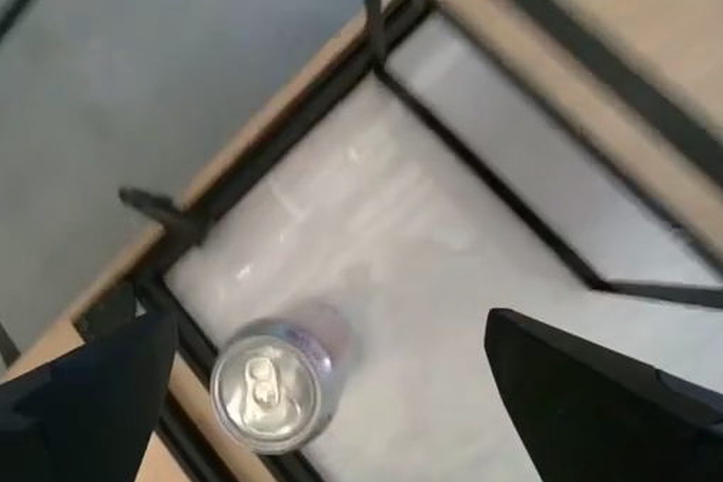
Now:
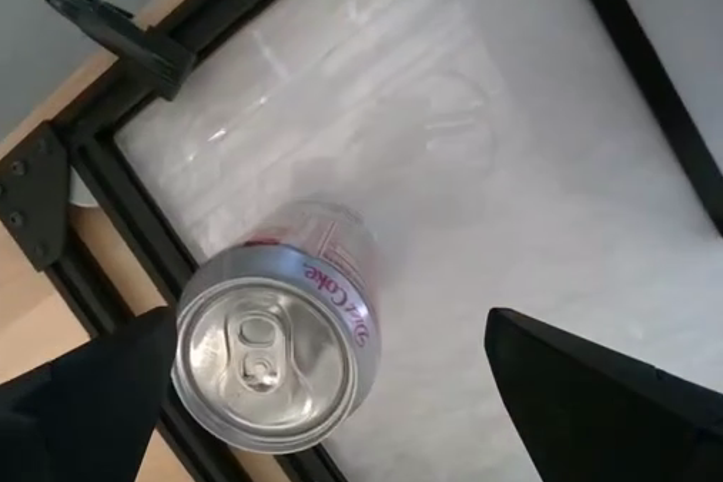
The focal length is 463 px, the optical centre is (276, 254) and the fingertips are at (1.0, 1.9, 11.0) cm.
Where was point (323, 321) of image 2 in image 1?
[299, 362]
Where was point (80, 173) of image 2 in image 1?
[143, 303]
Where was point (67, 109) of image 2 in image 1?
[130, 262]
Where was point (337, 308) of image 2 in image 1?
[307, 352]
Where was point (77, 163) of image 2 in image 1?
[141, 297]
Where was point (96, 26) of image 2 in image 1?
[150, 209]
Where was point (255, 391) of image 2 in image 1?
[262, 408]
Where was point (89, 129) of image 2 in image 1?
[146, 273]
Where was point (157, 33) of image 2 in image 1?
[190, 211]
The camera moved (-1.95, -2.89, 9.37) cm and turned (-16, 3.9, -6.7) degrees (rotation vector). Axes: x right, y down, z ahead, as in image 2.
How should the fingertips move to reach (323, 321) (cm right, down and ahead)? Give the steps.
Match in image 1: (299, 362)
Lens distortion: small
Corrected for the turn = (299, 362) rotated by (16, -3.9, 6.7) degrees = (262, 231)
Disparity in y = 231 - 321 = -90 px
Pixels from centre = 231 - 254 = -23 px
Depth = (focal length · move down - pixels from centre · move ahead) / disparity = (463 · (-2.89) - (-23) · 9.37) / (-90) = (-1338.07 - (-215.51)) / (-90) = -1122.56 / (-90) = 12.5 cm
Right of the camera = (x - centre x) · depth / focal length = (323 - 276) · 12.5 / 463 = 1.3 cm
Down from the camera = (y - centre y) · depth / focal length = (321 - 254) · 12.5 / 463 = 1.8 cm
Offset = (right, down, depth) - fingertips = (1.3, 1.8, 12.5) - (1.0, 1.9, 11.0) = (0.3, -0.1, 1.5) cm
Would the fingertips close on that exact spot? maybe
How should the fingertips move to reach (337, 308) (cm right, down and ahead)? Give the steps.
Match in image 1: (307, 352)
Lens distortion: small
Corrected for the turn = (307, 352) rotated by (16, -3.9, 6.7) degrees = (271, 222)
Disparity in y = 222 - 308 = -86 px
Pixels from centre = 222 - 254 = -32 px
Depth = (focal length · move down - pixels from centre · move ahead) / disparity = (463 · (-2.89) - (-32) · 9.37) / (-86) = (-1338.07 - (-299.84)) / (-86) = -1038.23 / (-86) = 12.1 cm
Right of the camera = (x - centre x) · depth / focal length = (337 - 276) · 12.1 / 463 = 1.6 cm
Down from the camera = (y - centre y) · depth / focal length = (308 - 254) · 12.1 / 463 = 1.4 cm
Offset = (right, down, depth) - fingertips = (1.6, 1.4, 12.1) - (1.0, 1.9, 11.0) = (0.6, -0.5, 1.1) cm
Would the fingertips close on that exact spot? maybe
